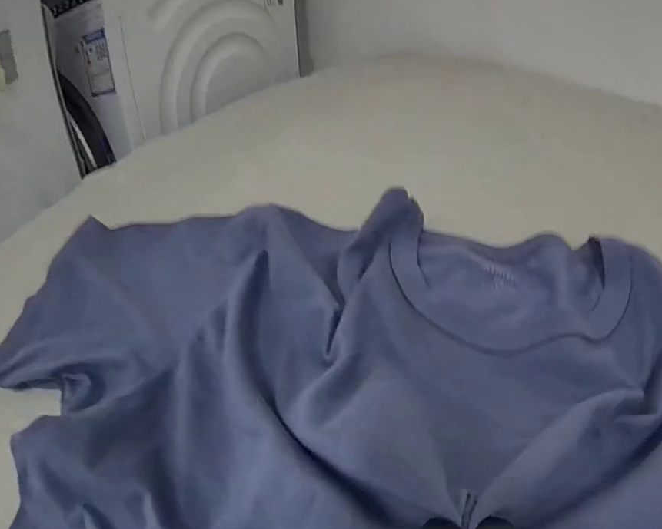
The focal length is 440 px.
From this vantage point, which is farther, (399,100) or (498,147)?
(399,100)

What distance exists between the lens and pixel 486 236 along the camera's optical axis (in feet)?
1.079

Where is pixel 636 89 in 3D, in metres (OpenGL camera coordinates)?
(0.670, 0.449, -0.805)

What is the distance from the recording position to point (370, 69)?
872 millimetres

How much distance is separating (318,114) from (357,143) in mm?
144

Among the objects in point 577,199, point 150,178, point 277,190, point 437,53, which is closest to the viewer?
point 577,199

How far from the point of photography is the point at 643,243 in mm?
299

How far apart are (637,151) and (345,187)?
0.380 metres

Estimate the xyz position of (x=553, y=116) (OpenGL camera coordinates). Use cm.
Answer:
(31.3, 23.4, -57.4)

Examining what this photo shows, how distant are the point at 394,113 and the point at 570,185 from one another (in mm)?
292

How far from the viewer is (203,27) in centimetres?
77.4

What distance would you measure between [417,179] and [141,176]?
34.8 cm

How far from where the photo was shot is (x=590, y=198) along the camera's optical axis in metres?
0.362

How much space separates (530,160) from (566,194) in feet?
0.269

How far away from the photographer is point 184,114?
80.0 cm

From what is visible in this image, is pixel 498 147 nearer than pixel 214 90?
Yes

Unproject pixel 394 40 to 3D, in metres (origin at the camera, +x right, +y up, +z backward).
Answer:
(0.128, 0.591, -1.062)

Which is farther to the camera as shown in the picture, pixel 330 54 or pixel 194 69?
pixel 330 54

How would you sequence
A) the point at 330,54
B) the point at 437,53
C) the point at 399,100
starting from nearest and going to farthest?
the point at 399,100, the point at 437,53, the point at 330,54

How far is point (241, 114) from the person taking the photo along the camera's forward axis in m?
0.678

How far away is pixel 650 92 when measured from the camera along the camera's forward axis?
78.6cm

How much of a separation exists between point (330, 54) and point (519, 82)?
59.5 centimetres

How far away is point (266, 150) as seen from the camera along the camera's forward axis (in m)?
0.535
